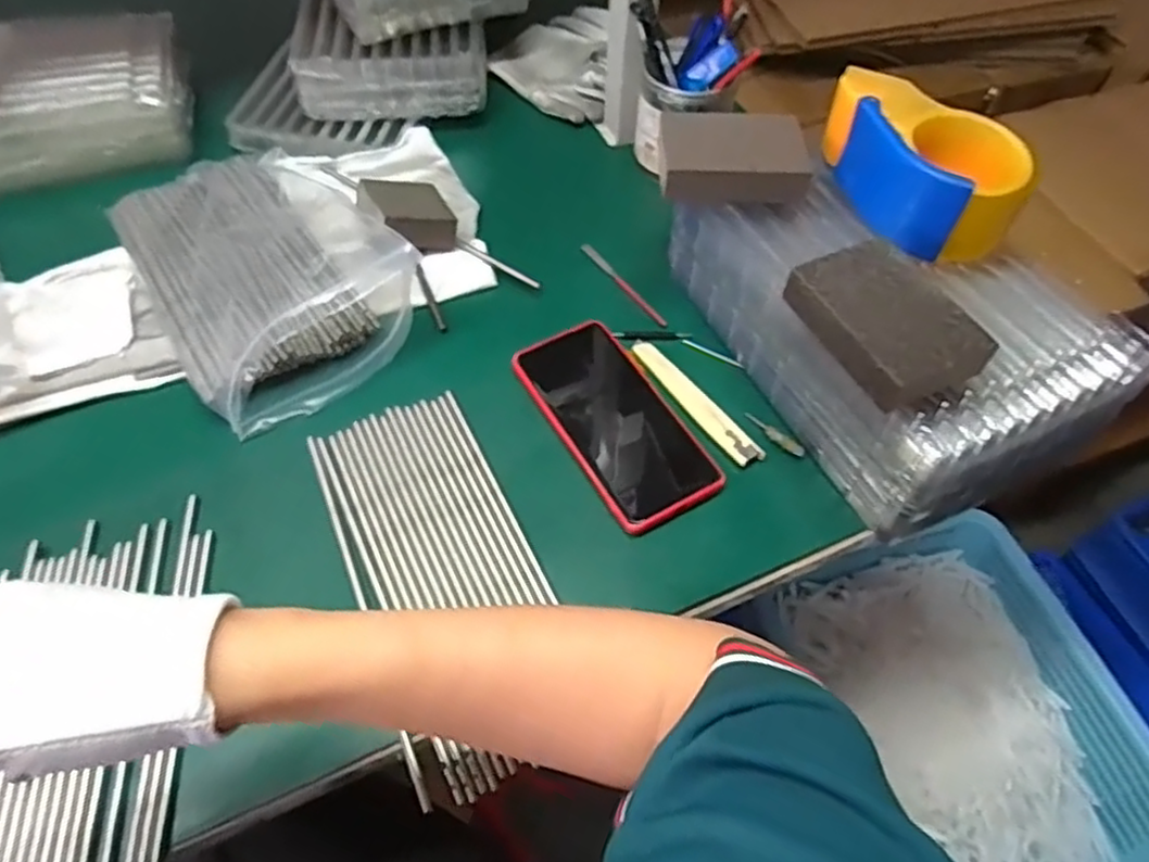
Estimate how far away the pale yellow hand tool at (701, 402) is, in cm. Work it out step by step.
Edges: (635, 342), (754, 460)
True span parallel to the image plane ≈ 11.9 cm
Span in pixels = √((754 − 635)² + (460 − 342)²) = 168 px
Focal length ≈ 750 px
Distance from the camera = focal length × true span / span in pixels = 750 × 11.9 / 168 = 53.1 cm
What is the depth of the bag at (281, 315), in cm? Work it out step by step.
Edges: (199, 162), (320, 408)
True span parallel to the image plane ≈ 21.1 cm
Span in pixels = √((320 − 199)² + (408 − 162)²) = 274 px
Distance from the camera = focal length × true span / span in pixels = 750 × 21.1 / 274 = 57.8 cm
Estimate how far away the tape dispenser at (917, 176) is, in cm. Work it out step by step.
Edges: (827, 118), (1022, 207)
True span parallel to the image plane ≈ 14.0 cm
Span in pixels = √((1022 − 827)² + (207 − 118)²) = 214 px
Distance from the camera = focal length × true span / span in pixels = 750 × 14.0 / 214 = 49.1 cm
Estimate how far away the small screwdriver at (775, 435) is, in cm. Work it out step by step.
Edges: (745, 415), (805, 455)
True span parallel to the image plane ≈ 5.0 cm
Span in pixels = √((805 − 745)² + (455 − 415)²) = 72 px
Distance from the camera = focal length × true span / span in pixels = 750 × 5.0 / 72 = 52.1 cm
